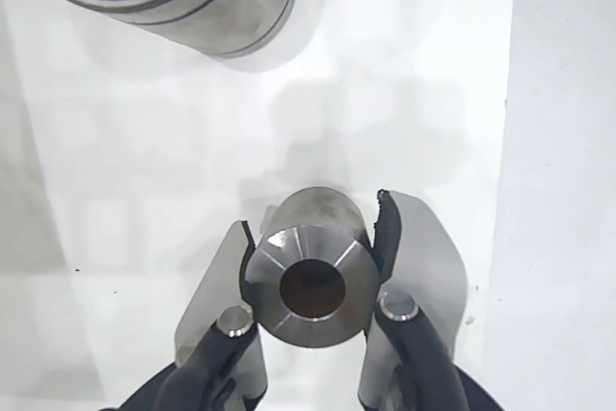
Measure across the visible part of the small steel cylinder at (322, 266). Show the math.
Physical size ~ 3.4 cm
Opposite edges: (248, 287), (370, 253)
Apparent size = sqrt((370 - 248)**2 + (287 - 253)**2) = 127 px
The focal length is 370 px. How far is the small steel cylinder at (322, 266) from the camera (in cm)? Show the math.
Distance = focal length * physical size / apparent size = 370 * 3.4 / 127 = 9.9 cm
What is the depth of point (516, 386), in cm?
81.1
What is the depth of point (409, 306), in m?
0.085
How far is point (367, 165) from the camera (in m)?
0.141
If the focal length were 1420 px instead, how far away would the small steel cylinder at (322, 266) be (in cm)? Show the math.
Distance = focal length * physical size / apparent size = 1420 * 3.4 / 127 = 38.0 cm
